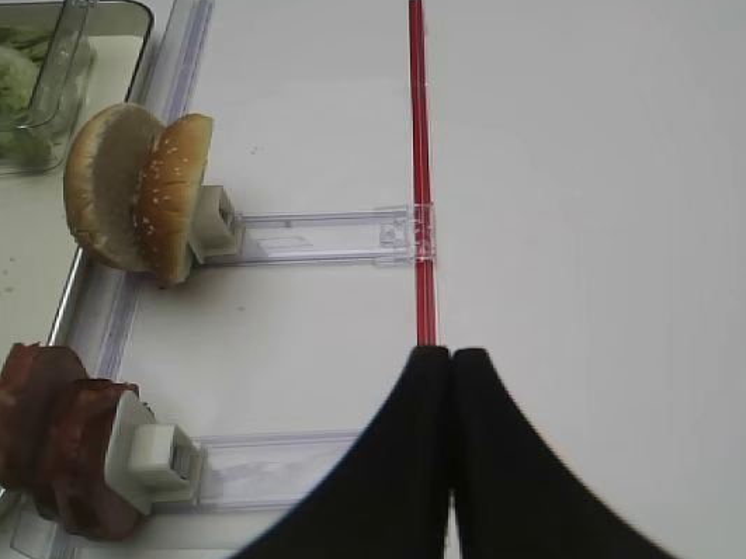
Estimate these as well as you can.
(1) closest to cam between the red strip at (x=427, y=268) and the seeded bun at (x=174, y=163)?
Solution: seeded bun
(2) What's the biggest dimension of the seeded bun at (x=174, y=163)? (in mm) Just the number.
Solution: 80
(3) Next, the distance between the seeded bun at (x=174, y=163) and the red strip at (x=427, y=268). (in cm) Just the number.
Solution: 14.7
